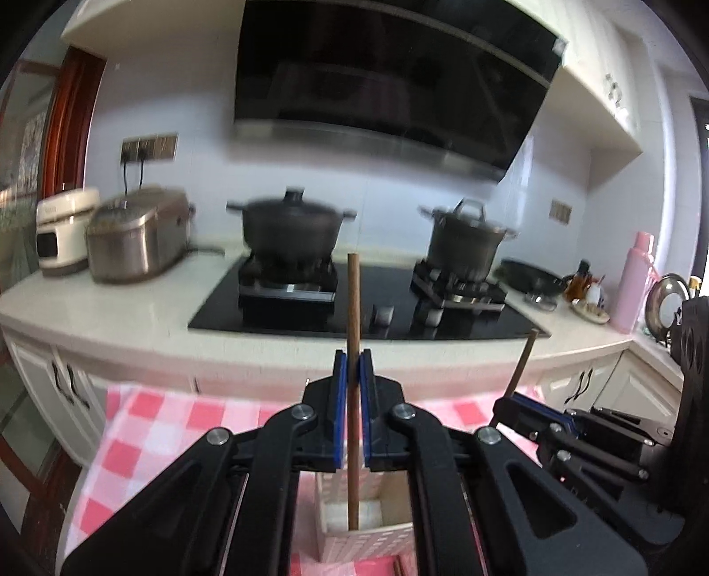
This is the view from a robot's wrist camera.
Prompt: Can you tell if pixel x=258, y=278 is more than 30 cm away from the camera? Yes or no?
Response: Yes.

Prompt: What's the depth of pixel x=539, y=165 in this frame, in centimeters?
Response: 92.6

Prompt: Can you tell me whether pixel x=454, y=226 or pixel x=170, y=285 is closer to the camera?
Response: pixel x=170, y=285

Prompt: How far into the scene is pixel x=442, y=449, counting from the camera, in centimeters?
Response: 5.9

Prompt: What distance is pixel x=211, y=306 from the camera at, in centimeters?
Response: 47.4

Prompt: What is the distance between the camera and pixel x=579, y=230, in centimeters?
Response: 108.9

